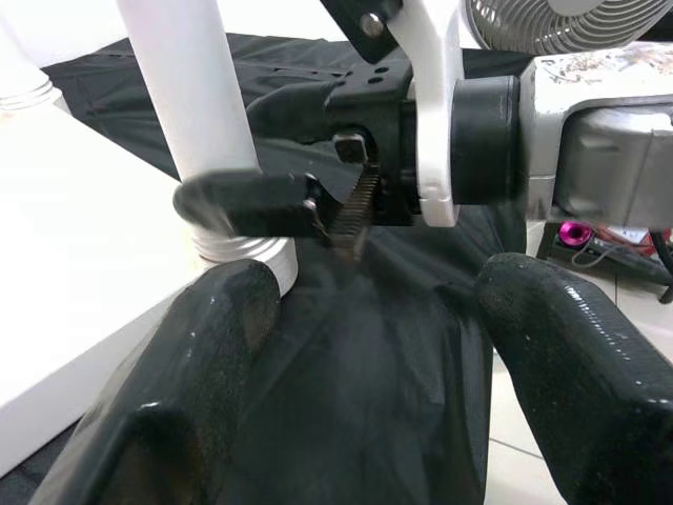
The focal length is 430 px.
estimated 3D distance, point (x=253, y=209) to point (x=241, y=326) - 3.1 in.
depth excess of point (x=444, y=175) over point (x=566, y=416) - 2.8 in.
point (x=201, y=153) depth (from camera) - 6.8 in.
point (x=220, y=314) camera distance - 2.8 in.
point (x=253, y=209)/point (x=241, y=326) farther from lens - Point (x=253, y=209).
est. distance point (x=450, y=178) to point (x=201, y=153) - 3.9 in.
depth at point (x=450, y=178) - 5.6 in.
